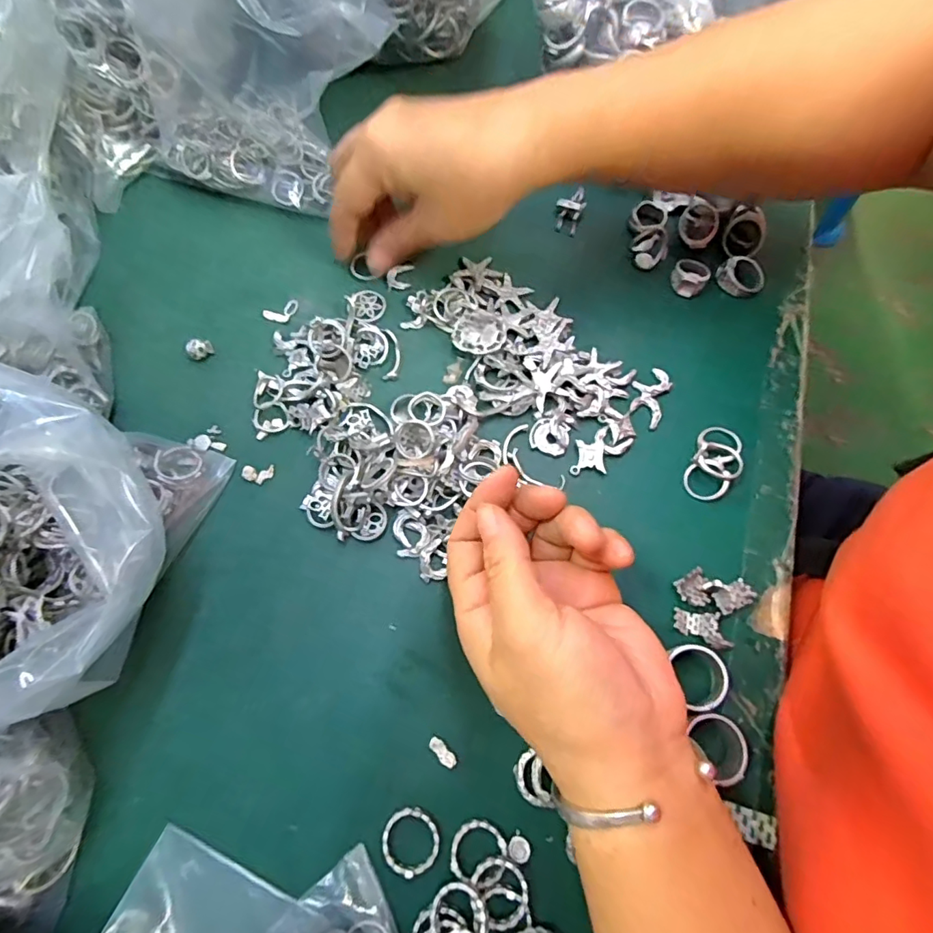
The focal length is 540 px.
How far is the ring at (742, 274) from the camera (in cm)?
32.2
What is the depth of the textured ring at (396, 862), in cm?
22.5
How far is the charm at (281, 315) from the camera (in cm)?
31.5
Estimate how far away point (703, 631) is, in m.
0.252
